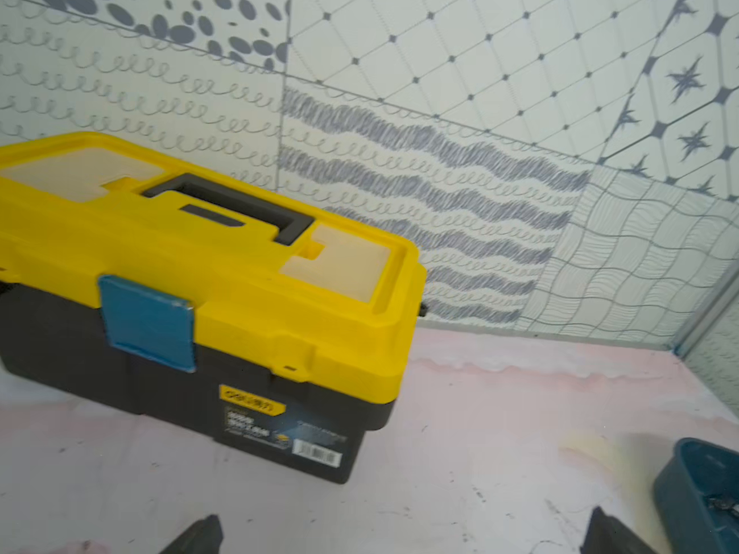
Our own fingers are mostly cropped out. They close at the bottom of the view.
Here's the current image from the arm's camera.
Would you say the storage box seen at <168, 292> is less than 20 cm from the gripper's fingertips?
no
